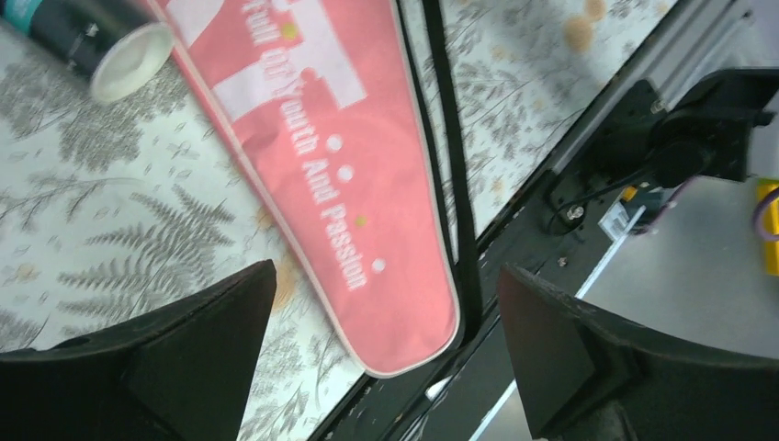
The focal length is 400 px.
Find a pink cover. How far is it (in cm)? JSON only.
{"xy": [296, 64], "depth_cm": 28.9}
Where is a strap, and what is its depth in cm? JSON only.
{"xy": [466, 268], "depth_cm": 37.9}
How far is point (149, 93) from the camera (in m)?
0.285
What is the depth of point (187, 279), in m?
0.298
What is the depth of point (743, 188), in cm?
52.6
